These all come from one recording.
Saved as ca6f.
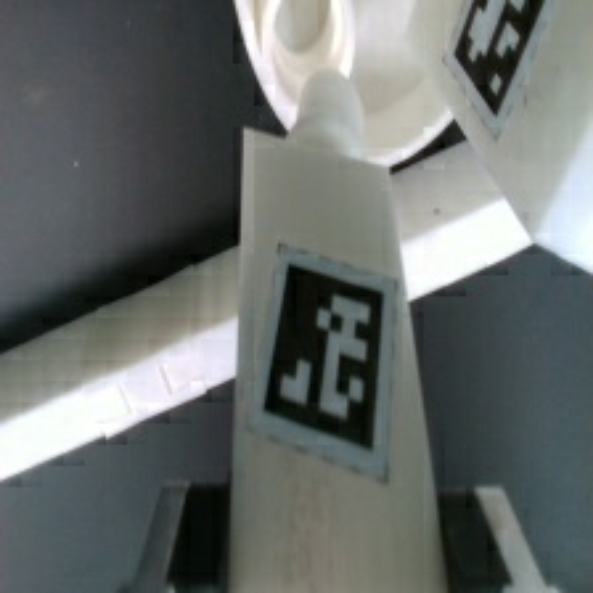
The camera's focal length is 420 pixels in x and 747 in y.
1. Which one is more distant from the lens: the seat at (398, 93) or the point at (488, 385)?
The point at (488, 385).
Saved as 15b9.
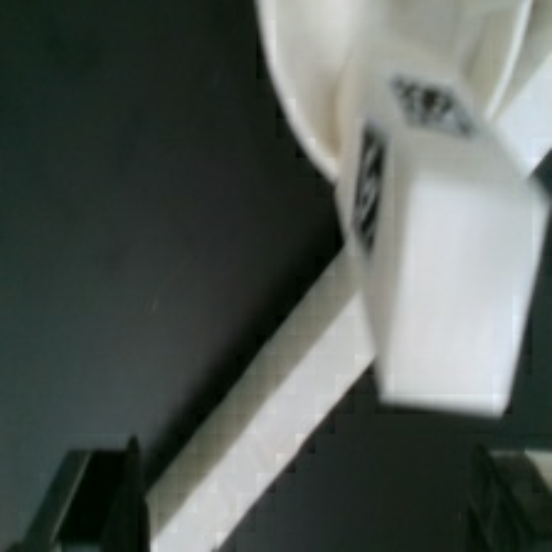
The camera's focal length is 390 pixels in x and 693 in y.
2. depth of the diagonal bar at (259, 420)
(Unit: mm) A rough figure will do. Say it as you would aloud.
One hundred seventy-one millimetres.
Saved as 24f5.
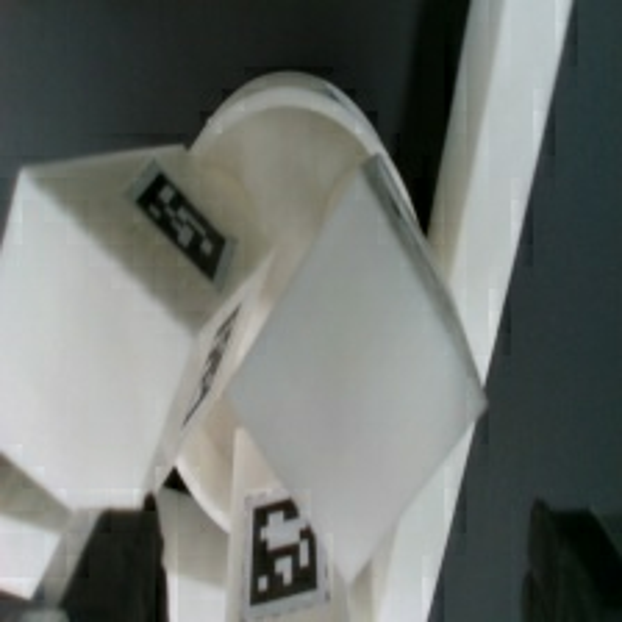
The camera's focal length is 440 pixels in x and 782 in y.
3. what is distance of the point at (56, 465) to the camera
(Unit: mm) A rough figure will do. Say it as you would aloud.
Eighty-nine millimetres.
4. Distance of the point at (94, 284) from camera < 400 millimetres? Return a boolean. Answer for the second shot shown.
True
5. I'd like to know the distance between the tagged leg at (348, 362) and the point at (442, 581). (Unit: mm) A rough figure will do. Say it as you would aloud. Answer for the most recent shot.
One hundred sixty-four millimetres.
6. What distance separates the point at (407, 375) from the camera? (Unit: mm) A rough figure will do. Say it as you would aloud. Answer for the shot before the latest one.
Ninety-five millimetres.
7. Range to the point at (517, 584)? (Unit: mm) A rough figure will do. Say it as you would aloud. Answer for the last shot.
Two hundred nineteen millimetres.
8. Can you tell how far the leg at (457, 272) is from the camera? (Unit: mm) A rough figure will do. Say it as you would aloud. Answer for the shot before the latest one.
Ninety-one millimetres.
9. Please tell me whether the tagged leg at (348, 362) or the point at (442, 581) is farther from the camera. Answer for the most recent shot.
The point at (442, 581).
